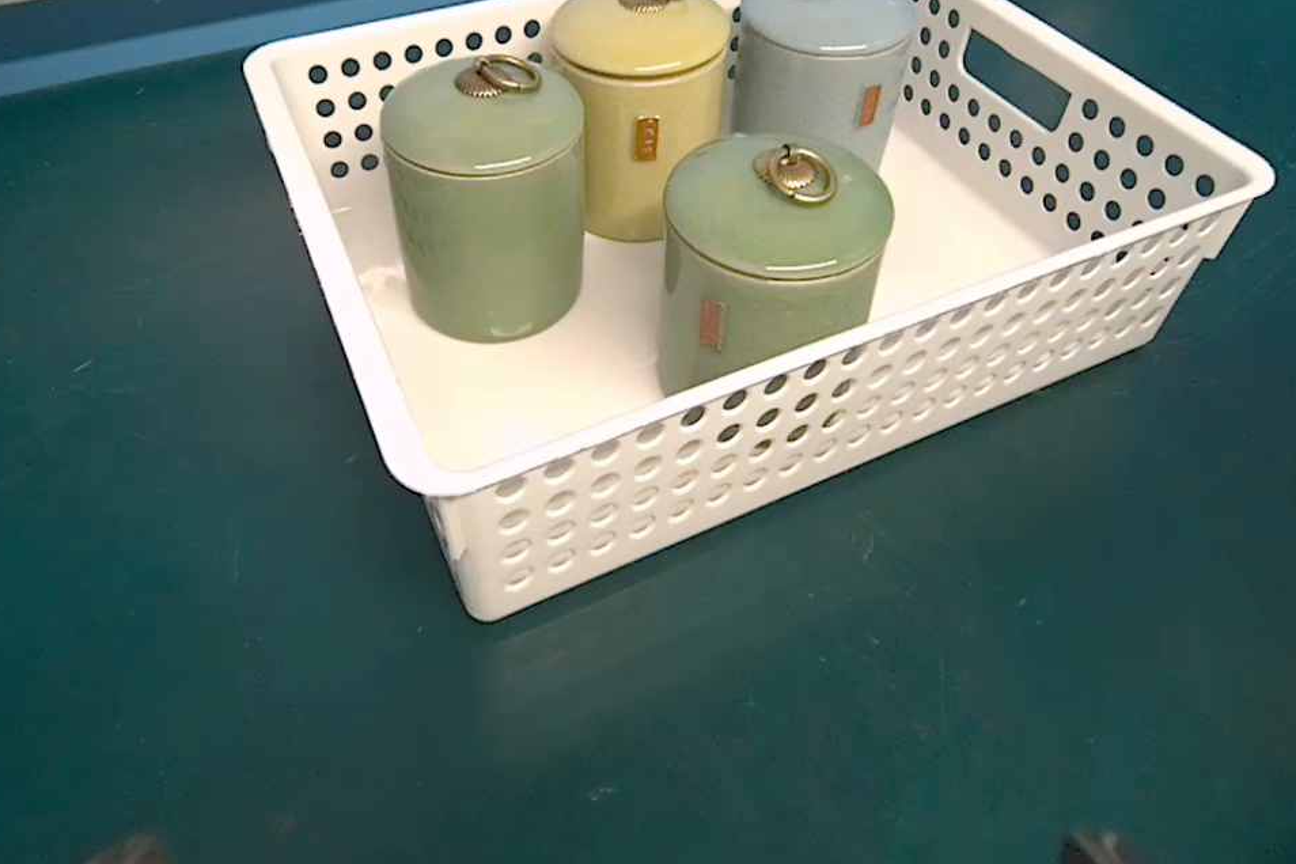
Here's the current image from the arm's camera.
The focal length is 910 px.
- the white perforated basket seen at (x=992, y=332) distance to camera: 0.32 meters
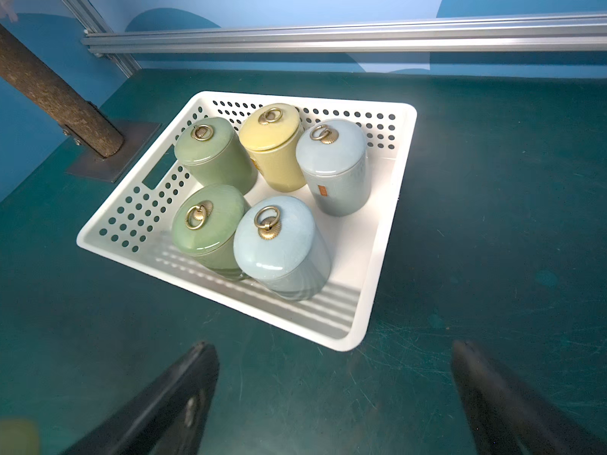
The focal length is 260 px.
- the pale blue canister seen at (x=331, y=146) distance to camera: 0.28 meters
